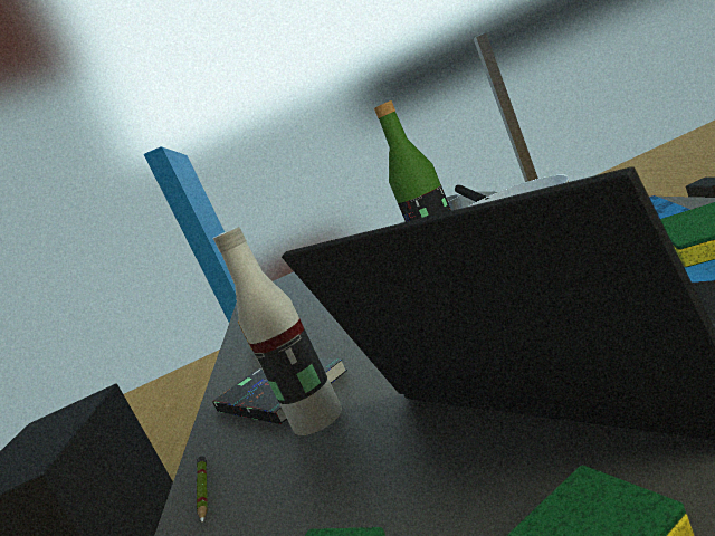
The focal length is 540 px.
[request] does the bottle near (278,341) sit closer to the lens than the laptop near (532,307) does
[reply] no
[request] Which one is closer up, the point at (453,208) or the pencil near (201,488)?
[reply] the pencil near (201,488)
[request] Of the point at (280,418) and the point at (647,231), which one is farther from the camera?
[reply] the point at (280,418)
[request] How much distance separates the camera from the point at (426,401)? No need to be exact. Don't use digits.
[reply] fifty-four centimetres
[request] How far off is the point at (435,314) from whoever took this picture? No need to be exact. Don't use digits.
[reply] forty-two centimetres
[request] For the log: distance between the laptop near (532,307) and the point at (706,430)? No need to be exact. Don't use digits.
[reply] thirteen centimetres
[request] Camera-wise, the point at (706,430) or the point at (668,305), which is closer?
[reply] the point at (668,305)
